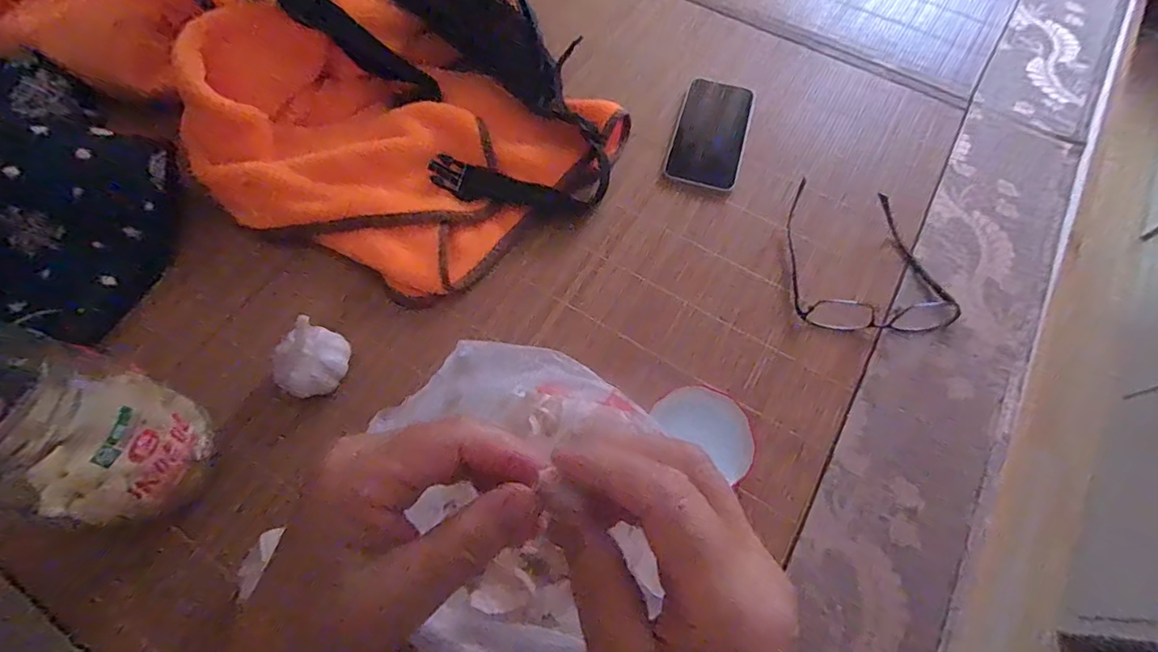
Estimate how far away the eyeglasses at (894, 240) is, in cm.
47.3
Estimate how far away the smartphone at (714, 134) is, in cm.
54.8
